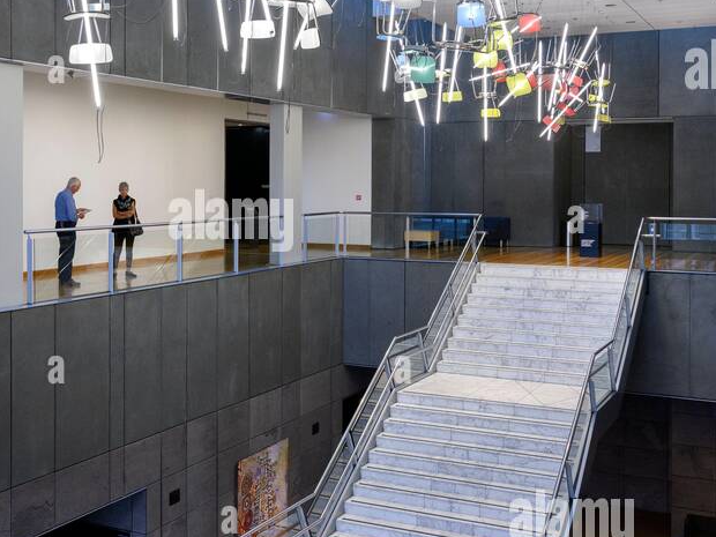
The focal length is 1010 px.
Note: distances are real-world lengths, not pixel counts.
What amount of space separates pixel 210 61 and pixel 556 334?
20.4 ft

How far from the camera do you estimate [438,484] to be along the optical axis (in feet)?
38.8

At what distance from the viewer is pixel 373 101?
1946 centimetres

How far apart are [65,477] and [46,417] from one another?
0.73 meters

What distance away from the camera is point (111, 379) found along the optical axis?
36.6 feet

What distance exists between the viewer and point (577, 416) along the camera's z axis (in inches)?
461

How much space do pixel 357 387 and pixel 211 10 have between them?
6792 mm

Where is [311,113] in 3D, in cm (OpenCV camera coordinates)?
(-94, -303, 1989)

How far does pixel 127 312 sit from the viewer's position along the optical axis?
37.5 feet

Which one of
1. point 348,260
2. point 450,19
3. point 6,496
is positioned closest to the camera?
point 6,496

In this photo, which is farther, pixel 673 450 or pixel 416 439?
pixel 673 450

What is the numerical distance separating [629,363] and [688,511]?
16.8ft

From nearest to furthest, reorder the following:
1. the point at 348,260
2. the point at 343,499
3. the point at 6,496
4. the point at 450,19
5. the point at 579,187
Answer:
the point at 6,496 < the point at 343,499 < the point at 348,260 < the point at 450,19 < the point at 579,187

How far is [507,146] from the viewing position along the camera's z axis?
21.8 meters

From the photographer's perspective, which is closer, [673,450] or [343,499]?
[343,499]

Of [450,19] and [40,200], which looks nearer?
[40,200]

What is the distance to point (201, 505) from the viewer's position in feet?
42.1

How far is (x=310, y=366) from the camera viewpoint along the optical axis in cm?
1579

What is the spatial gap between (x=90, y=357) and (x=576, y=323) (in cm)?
734

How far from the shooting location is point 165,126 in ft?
56.4

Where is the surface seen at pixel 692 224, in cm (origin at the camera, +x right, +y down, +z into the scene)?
(545, -72, 1752)

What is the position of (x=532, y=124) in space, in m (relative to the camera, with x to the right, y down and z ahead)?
(3.61, -3.02, 21.85)

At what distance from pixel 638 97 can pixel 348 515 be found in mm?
12621
